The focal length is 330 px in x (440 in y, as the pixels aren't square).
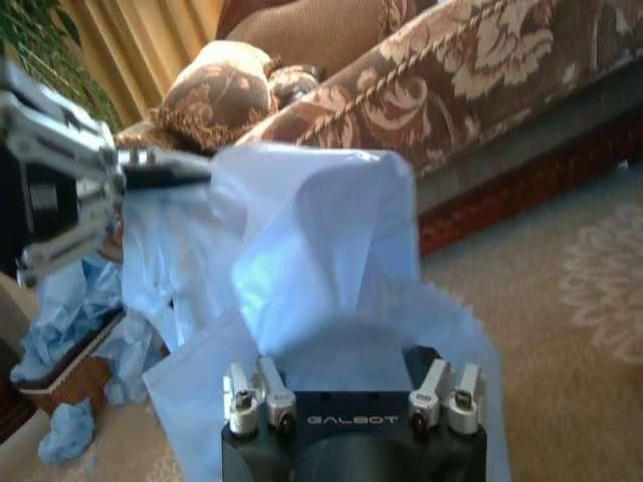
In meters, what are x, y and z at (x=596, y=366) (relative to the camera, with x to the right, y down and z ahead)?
(0.469, 0.154, 0.562)

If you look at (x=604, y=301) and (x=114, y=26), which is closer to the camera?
(x=604, y=301)

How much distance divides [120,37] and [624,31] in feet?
8.90

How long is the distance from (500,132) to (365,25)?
91.6cm

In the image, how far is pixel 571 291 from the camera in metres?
0.68

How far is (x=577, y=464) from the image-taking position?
484 millimetres

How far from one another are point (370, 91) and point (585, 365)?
550 millimetres

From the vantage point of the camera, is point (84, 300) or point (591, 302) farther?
point (84, 300)

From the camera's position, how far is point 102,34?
2197mm

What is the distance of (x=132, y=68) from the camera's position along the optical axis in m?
2.36

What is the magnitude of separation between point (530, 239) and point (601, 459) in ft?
1.49

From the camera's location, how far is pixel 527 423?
1.806 ft

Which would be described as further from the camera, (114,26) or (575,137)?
(114,26)

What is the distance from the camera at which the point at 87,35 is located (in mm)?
2162

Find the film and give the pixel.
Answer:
[322, 250]

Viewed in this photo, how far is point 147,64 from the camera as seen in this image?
2.32 m

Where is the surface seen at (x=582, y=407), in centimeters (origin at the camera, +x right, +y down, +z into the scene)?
(42.0, 19.6, 53.0)

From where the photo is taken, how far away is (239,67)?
961 mm
